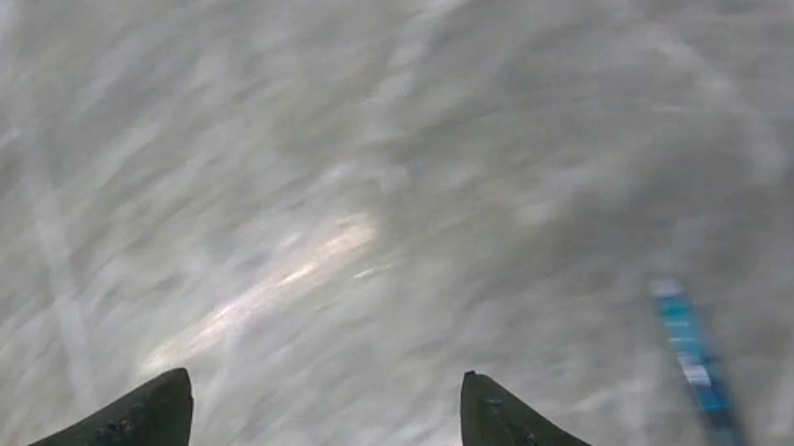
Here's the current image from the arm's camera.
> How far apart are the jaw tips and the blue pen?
~14.0 cm
